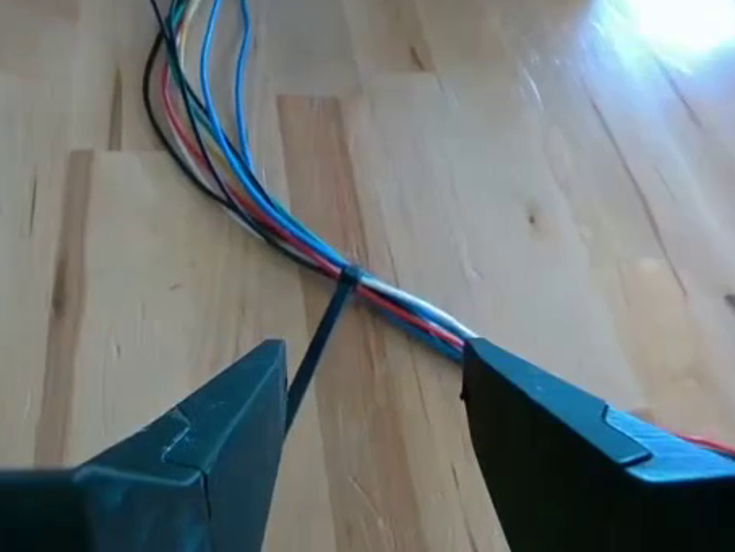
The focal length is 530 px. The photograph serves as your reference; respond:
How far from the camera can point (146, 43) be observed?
0.781 feet

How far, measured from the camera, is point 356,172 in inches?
9.16

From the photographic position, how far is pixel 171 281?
0.614 ft

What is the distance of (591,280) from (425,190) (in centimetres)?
8.2

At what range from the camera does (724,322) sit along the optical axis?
247 millimetres

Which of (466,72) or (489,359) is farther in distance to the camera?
(466,72)

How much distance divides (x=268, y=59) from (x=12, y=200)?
0.13 m

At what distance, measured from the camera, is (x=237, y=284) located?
7.62 inches

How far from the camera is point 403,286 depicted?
212 mm

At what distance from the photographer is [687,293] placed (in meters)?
0.25

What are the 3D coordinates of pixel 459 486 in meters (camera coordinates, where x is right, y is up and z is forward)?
(0.031, -0.071, 0.181)

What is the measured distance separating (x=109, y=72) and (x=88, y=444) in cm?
16.0

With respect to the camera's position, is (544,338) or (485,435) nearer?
(485,435)

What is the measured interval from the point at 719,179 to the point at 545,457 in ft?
0.94

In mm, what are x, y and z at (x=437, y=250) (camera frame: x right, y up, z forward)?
(29, 10, 224)

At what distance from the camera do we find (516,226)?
9.52 inches

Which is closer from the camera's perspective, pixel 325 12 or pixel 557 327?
pixel 557 327
